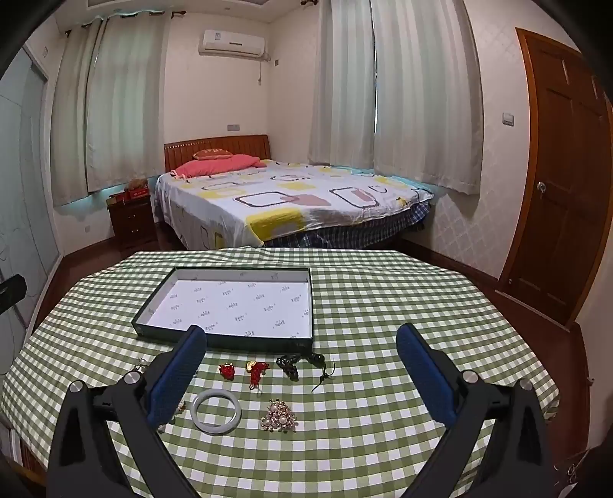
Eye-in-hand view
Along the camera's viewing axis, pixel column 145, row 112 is 1.7 meters out.
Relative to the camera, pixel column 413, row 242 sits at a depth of 1.8 meters.
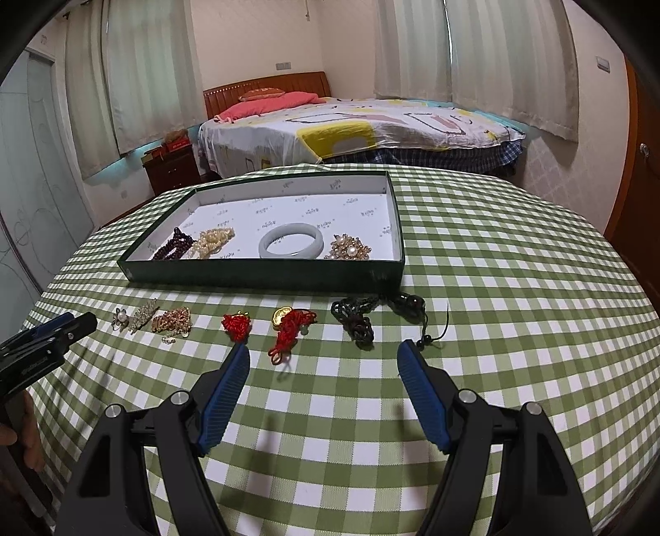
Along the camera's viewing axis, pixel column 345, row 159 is 0.6 meters out.
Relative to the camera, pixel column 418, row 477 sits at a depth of 0.1 meters.
